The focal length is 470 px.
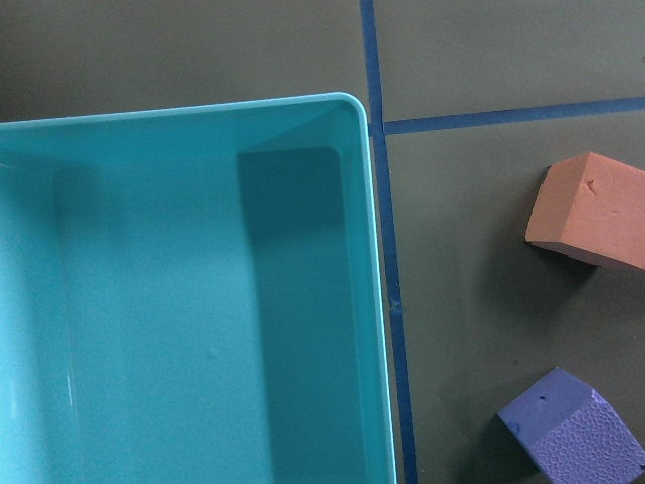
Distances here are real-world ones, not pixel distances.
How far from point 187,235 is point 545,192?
271 millimetres

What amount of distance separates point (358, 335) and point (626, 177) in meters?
0.210

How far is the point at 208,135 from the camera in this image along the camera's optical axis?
0.301 meters

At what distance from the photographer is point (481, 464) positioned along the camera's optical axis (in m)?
0.367

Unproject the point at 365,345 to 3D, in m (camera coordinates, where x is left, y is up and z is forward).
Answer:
(-0.029, -0.069, 0.320)

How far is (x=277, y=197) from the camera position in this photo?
1.172 feet

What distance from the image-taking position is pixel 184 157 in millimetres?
355

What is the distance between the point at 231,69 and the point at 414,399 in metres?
0.290

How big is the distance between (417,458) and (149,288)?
24.6cm

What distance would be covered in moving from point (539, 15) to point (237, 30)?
0.230 metres

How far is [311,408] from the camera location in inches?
14.30

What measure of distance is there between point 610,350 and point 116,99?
16.79 inches

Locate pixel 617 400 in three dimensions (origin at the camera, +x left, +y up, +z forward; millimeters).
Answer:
(-230, -122, 365)

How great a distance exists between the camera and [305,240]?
35.8cm

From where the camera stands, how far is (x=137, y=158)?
1.137 ft

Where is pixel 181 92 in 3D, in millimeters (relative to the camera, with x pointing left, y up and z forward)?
(107, 116, 356)

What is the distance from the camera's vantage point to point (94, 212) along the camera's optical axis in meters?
0.357

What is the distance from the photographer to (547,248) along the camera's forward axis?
35.4 centimetres
